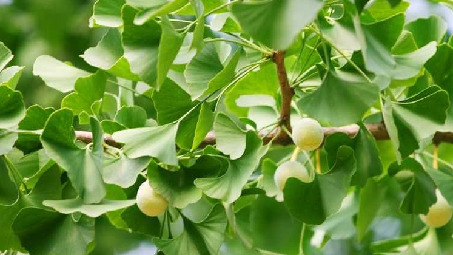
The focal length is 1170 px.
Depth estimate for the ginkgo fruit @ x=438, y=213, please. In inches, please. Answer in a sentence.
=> The picture puts the ginkgo fruit @ x=438, y=213 at a depth of 38.2in.
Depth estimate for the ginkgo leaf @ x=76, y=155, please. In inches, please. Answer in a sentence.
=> The picture puts the ginkgo leaf @ x=76, y=155 at a depth of 32.3in.
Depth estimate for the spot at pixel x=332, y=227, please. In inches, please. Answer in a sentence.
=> The picture puts the spot at pixel x=332, y=227 at a depth of 41.2in.
